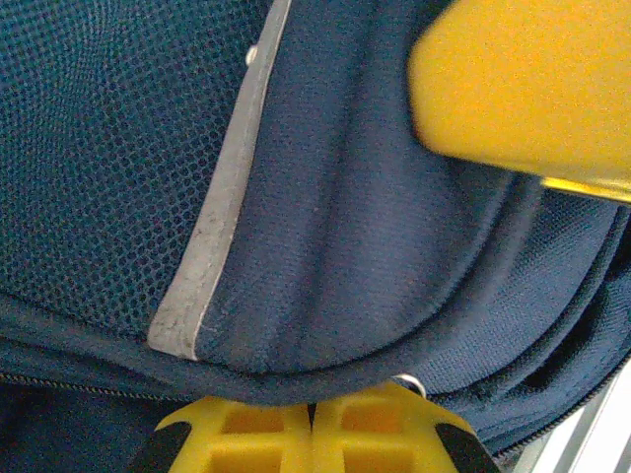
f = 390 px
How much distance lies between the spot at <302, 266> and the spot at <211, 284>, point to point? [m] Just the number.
0.017

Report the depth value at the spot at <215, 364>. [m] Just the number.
0.068

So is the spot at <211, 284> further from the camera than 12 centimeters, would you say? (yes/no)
no

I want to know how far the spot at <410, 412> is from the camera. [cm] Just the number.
6.7

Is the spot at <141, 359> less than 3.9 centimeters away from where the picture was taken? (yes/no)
no

